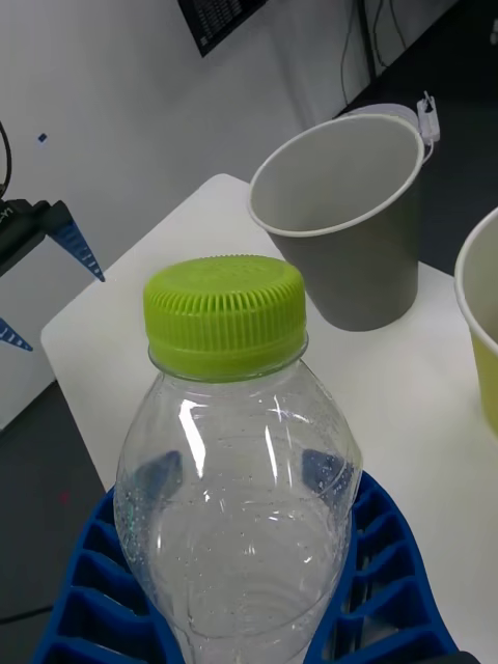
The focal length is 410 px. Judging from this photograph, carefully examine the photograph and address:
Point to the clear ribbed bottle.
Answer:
[229, 489]

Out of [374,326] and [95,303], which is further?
[95,303]

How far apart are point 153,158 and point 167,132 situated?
0.126 metres

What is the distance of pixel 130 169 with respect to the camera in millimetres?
1722

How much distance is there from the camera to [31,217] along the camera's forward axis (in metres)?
0.443

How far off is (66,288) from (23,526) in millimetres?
987

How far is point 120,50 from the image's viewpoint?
149.9cm

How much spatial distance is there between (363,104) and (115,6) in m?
1.368

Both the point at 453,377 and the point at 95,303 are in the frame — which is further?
the point at 95,303

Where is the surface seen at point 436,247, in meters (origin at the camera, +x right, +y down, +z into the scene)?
(0.708, -0.326, 1.499)

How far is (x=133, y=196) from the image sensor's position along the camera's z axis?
178.0cm

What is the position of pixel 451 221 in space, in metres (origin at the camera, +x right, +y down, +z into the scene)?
(0.786, -0.433, 1.536)

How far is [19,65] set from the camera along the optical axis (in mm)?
1343

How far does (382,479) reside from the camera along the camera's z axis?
1.589ft

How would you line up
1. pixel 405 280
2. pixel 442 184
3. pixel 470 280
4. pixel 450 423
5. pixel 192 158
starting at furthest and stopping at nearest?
1. pixel 192 158
2. pixel 442 184
3. pixel 405 280
4. pixel 450 423
5. pixel 470 280

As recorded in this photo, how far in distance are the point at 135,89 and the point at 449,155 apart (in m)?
1.337

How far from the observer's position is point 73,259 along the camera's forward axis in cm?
174.4

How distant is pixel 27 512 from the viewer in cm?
163.5
